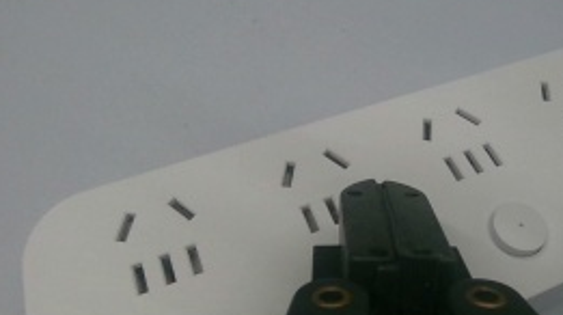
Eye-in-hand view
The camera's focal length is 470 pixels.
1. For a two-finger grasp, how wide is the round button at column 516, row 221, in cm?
1.4 centimetres
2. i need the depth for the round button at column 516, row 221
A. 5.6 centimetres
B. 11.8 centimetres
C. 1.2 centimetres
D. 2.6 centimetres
B
